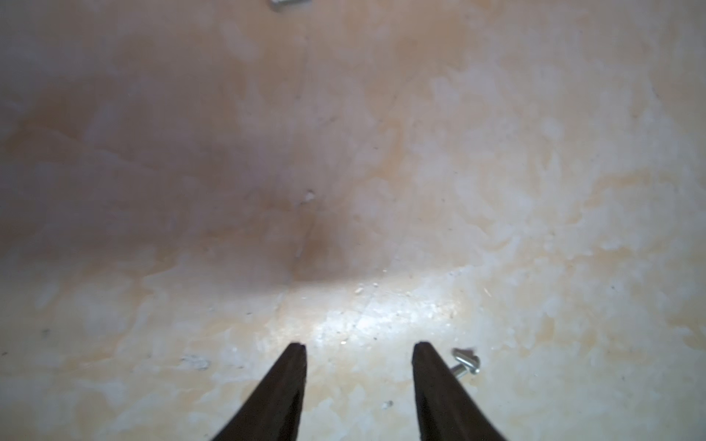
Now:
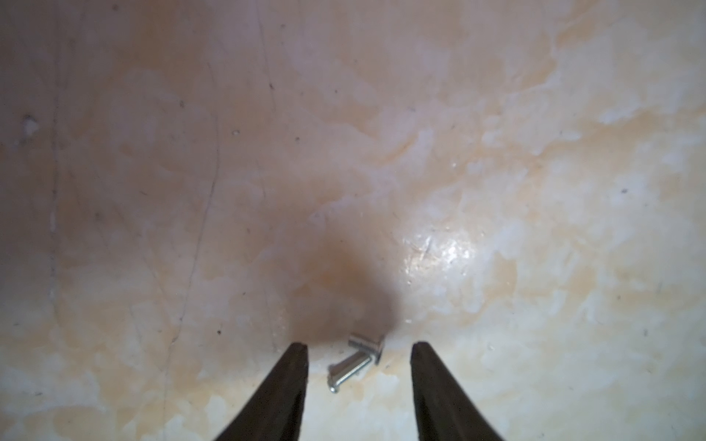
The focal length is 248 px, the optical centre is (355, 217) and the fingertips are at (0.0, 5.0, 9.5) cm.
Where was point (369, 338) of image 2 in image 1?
[468, 357]
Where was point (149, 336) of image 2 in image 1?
[330, 335]
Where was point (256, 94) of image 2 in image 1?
[434, 203]
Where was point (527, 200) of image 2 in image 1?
[563, 284]
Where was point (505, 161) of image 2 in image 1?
[554, 260]
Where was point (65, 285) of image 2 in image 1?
[291, 291]
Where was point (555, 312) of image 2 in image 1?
[574, 356]
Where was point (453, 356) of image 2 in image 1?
[512, 377]
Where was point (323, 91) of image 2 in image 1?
[469, 207]
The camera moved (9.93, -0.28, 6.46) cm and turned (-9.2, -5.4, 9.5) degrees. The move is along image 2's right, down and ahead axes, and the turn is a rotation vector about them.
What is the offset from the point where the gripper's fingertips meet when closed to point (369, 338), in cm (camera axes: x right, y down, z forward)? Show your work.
Same point in image 1: (468, 357)
Lens distortion: small
Without the rotation = (468, 357) rotated by (9.2, 5.4, -9.5) degrees = (507, 293)
Disparity in x = 507 - 369 = 138 px
Pixels from centre = 507 - 355 = 152 px
Depth = (focal length * move right - pixels from centre * move ahead) / disparity = (248 * 9.93 - 152 * 6.46) / 138 = (2462.64 - 981.92) / 138 = 1480.72 / 138 = 10.7 cm
Right of the camera ≈ 0.6 cm
Down from the camera ≈ 4.9 cm
Offset = (right, down, depth) - fingertips = (0.6, 4.9, 10.7) - (0.0, 5.0, 9.5) = (0.6, -0.1, 1.2) cm
Is that point where the fingertips would close? maybe
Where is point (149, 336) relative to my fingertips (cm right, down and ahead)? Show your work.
Same point in image 1: (330, 335)
Lens distortion: small
Without the rotation = (330, 335) rotated by (9.2, 5.4, -9.5) degrees = (370, 290)
Disparity in x = 370 - 149 = 221 px
Pixels from centre = 370 - 355 = 15 px
Depth = (focal length * move right - pixels from centre * move ahead) / disparity = (248 * 9.93 - 15 * 6.46) / 221 = (2462.64 - 96.9) / 221 = 2365.74 / 221 = 10.7 cm
Right of the camera ≈ -9.0 cm
Down from the camera ≈ 4.8 cm
Offset = (right, down, depth) - fingertips = (-9.0, 4.8, 10.7) - (0.0, 5.0, 9.5) = (-9.0, -0.2, 1.2) cm
Is that point where the fingertips would close? no
